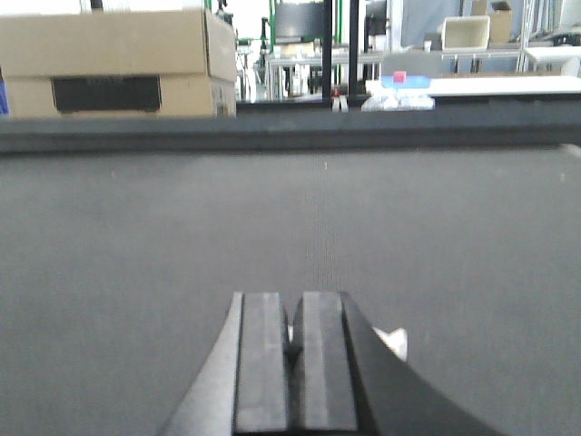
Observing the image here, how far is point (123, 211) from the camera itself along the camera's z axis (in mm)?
684

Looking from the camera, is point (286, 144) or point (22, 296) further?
point (286, 144)

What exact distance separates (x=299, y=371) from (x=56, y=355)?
363mm

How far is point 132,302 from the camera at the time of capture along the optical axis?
0.45 m

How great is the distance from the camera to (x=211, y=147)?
3.263 ft

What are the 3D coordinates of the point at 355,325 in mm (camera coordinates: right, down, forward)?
(15, 28, 103)

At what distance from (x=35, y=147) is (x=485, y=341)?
101.1cm

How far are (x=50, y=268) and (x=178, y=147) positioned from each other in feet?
1.71

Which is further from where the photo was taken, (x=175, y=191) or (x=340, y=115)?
(x=340, y=115)

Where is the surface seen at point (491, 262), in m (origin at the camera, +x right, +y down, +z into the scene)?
(0.222, 0.066, 0.497)

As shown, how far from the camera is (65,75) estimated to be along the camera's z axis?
985mm

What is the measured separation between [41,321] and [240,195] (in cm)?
36.3

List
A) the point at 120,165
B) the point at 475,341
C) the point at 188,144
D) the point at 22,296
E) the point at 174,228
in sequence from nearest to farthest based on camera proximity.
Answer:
the point at 475,341
the point at 22,296
the point at 174,228
the point at 120,165
the point at 188,144

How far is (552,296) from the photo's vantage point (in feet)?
1.42

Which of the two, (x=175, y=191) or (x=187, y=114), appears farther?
(x=187, y=114)

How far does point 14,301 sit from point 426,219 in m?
0.50

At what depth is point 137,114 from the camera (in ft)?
3.29

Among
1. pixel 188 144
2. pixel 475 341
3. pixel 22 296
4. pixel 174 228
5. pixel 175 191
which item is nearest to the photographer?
pixel 475 341

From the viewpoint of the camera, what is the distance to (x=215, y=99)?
102.3 centimetres

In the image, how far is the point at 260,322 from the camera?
0.10m

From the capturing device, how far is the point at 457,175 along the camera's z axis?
780 millimetres

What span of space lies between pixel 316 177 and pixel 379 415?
73.5 cm

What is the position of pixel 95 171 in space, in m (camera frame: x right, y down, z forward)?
(-0.383, -0.063, 0.886)
